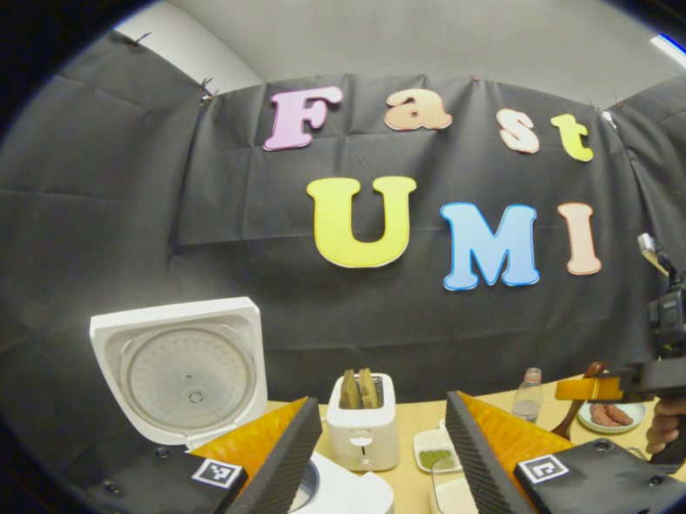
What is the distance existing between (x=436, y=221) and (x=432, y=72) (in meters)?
0.778

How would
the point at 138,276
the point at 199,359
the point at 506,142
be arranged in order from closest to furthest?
the point at 199,359 → the point at 138,276 → the point at 506,142

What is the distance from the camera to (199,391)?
13.85 inches

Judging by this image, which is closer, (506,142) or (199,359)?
(199,359)

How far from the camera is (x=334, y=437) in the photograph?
0.435 meters

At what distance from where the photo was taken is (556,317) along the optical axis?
0.795 metres

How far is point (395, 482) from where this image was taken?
0.387 metres

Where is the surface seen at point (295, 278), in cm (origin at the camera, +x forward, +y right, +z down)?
(91.7, -16.0, 7.9)

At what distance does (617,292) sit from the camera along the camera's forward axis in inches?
29.27

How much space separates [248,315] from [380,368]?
65.0 cm

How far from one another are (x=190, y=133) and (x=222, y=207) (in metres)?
0.461

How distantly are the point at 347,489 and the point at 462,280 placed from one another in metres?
0.779

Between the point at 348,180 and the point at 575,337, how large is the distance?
1.108m

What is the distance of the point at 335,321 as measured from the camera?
901mm

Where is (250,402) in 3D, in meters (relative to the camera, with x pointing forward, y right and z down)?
(0.420, -0.176, 0.289)

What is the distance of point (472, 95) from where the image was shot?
884 millimetres

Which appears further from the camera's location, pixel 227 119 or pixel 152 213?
pixel 227 119

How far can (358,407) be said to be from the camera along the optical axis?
50.6cm

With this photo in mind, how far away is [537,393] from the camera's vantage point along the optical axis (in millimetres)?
390

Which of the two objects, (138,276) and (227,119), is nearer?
(138,276)

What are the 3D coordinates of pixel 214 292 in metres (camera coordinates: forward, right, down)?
(0.928, -0.467, 0.134)

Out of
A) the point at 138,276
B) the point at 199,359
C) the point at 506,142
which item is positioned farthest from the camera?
the point at 506,142

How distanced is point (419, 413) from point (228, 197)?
3.417ft
